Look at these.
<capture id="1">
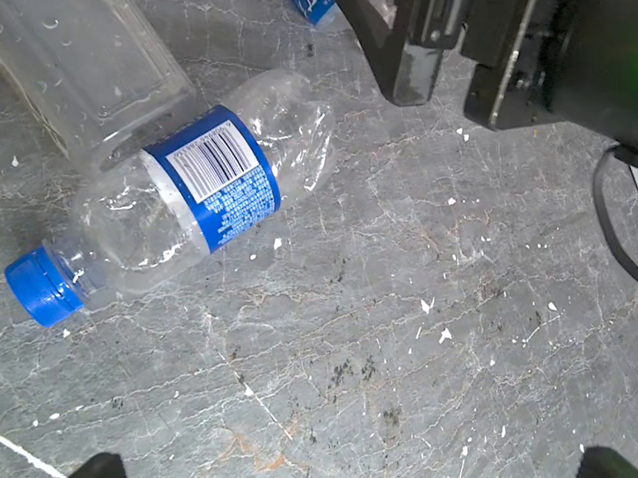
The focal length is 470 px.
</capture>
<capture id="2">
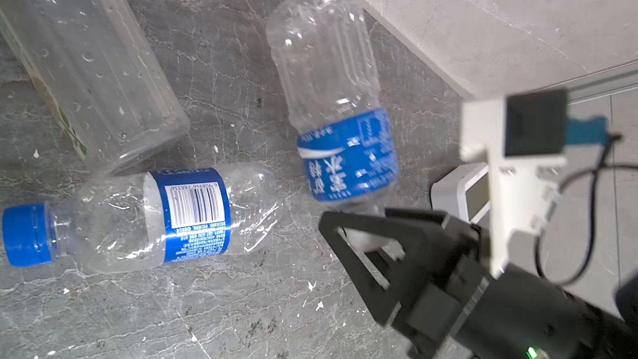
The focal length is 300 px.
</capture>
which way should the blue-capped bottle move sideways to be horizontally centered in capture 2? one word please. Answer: Right.
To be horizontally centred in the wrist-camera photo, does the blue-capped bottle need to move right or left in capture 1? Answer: Right.
